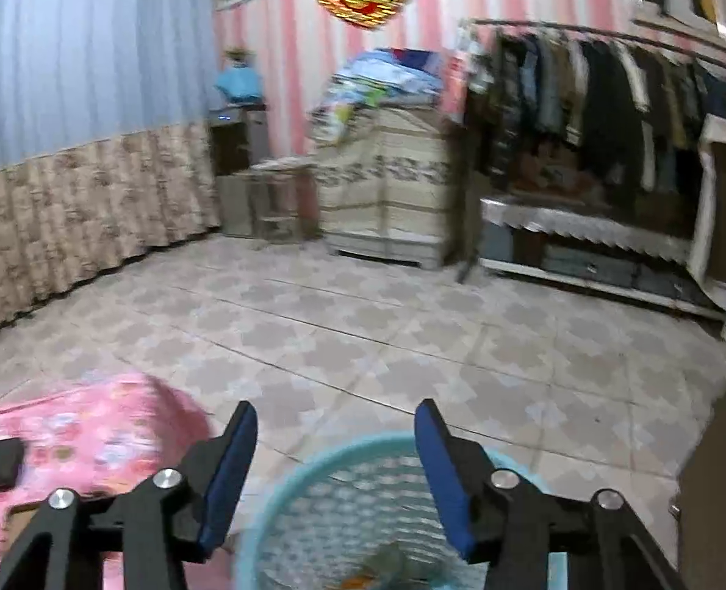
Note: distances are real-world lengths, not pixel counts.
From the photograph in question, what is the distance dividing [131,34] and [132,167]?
1047 mm

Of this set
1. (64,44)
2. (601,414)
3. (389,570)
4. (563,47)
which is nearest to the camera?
(389,570)

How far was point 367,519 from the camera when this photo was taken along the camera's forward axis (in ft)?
1.130

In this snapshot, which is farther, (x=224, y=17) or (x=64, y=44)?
(x=224, y=17)

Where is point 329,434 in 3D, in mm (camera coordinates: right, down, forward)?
(-89, 379, 971)

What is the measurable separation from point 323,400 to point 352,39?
2.233 m

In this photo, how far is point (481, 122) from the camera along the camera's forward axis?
1725mm

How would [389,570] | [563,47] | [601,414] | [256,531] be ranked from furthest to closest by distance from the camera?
[563,47] → [601,414] → [389,570] → [256,531]

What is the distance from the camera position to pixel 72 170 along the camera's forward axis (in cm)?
180.6

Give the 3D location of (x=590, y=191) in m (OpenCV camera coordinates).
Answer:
(1.269, -0.579, 1.756)

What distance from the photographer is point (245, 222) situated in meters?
2.726

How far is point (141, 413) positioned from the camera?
382 millimetres

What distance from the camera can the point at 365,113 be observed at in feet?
5.837

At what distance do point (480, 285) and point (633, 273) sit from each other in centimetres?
83.2

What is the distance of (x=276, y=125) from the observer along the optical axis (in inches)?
103.21

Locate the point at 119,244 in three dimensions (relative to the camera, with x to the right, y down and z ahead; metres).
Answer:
(-1.727, -0.375, 2.260)

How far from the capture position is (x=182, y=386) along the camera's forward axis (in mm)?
1155

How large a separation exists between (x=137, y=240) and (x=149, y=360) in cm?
151.6

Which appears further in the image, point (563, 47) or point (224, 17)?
point (224, 17)

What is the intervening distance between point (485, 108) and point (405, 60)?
53.5 cm

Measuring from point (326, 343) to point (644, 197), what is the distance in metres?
1.643

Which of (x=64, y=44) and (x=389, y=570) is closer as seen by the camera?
(x=389, y=570)

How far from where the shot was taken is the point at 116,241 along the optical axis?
7.325 feet
